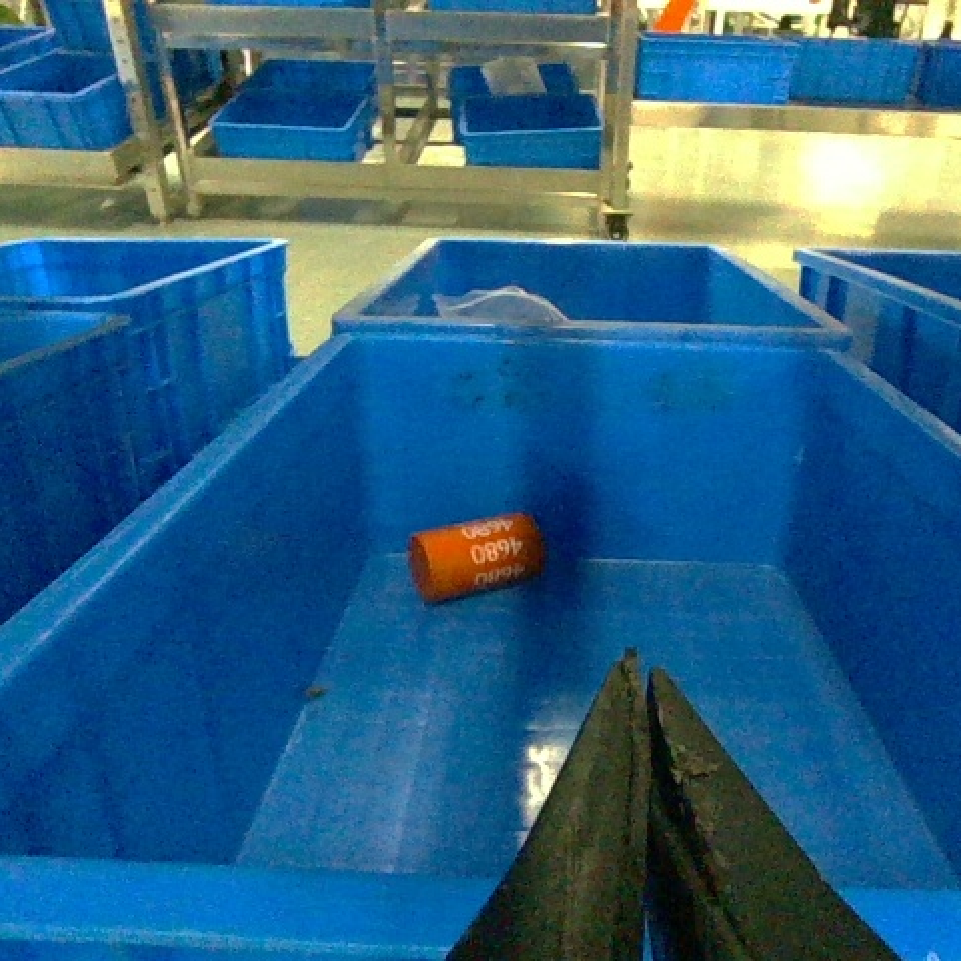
The real-world width of the orange cap at (477, 555) is close to 4.5 cm.
In real life, the orange cap at (477, 555) is about 8.6 cm long.
The orange cap at (477, 555) is at a depth of 51.3 cm.
